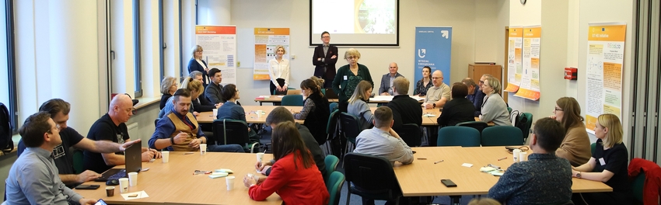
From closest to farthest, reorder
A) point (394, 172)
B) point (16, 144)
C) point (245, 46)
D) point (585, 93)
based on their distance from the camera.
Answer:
point (394, 172), point (16, 144), point (585, 93), point (245, 46)

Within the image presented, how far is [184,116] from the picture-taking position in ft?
17.2

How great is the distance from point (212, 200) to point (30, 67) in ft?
11.3

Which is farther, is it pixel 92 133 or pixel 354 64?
pixel 354 64

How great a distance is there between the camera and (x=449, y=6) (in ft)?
41.8

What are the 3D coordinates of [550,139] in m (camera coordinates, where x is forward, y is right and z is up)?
(3.21, 1.25, -0.21)

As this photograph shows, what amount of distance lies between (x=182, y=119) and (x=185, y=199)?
1834 millimetres

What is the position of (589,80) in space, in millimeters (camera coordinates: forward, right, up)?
(6625, 3057, 261)

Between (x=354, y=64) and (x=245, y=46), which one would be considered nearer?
(x=354, y=64)

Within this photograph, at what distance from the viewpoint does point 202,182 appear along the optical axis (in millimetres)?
3898

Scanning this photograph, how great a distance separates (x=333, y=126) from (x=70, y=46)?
334 centimetres

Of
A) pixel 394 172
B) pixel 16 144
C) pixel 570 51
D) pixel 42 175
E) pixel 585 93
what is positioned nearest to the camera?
pixel 42 175

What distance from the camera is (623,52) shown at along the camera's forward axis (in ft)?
19.4

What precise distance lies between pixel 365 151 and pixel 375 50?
27.4 ft

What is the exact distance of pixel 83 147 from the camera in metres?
4.34

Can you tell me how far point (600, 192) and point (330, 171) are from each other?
1.99 m

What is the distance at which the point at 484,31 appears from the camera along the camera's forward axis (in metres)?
12.8

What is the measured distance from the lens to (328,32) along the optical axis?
12.3 metres

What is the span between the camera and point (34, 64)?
228 inches

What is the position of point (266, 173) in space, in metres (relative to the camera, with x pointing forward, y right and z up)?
(4.07, -0.46, -0.51)

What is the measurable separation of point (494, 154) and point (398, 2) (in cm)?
815

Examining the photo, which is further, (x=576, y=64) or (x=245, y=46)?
(x=245, y=46)

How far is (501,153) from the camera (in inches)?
197
